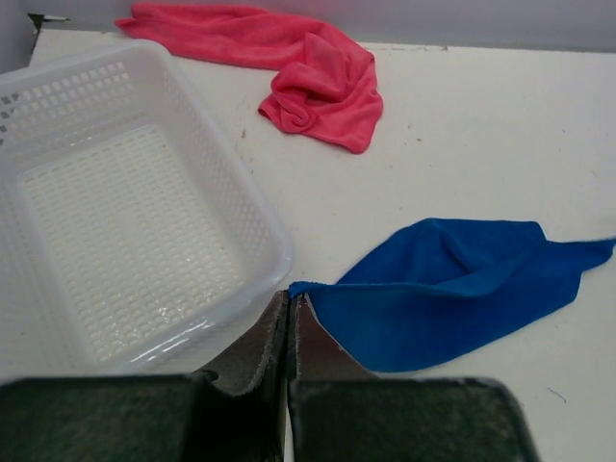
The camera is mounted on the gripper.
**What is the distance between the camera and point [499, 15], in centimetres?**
approx. 63.8 cm

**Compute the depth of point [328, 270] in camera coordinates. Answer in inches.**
approx. 17.8 in

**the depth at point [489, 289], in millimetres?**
approx. 434 mm

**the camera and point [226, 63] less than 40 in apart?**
yep

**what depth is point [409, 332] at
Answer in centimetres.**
approx. 40.0 cm

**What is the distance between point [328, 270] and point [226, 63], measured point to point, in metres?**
approx. 0.364 m

